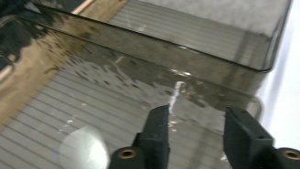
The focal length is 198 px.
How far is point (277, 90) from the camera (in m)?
0.240
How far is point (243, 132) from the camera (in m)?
0.079
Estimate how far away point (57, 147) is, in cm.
20.7
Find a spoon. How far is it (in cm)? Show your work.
Pixel: (84, 149)
Opposite edges: (62, 165), (104, 144)
Apparent size = sqrt((104 - 62)**2 + (165 - 144)**2) = 47 px
Real size ~ 4.5 cm
Distance from the camera = focal length * real size / apparent size = 198 * 4.5 / 47 = 19.0 cm
